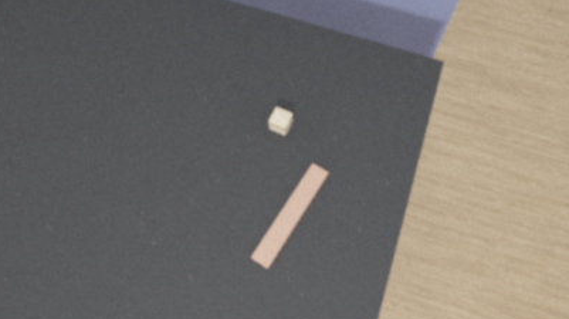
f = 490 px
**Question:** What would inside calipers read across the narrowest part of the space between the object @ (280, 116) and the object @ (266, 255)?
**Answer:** 0.079 meters.

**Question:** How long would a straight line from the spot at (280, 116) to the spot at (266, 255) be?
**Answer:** 0.254 meters.

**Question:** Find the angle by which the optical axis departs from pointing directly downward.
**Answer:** 20°.

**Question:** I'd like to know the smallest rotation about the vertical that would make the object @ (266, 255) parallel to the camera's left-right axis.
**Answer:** 57°.

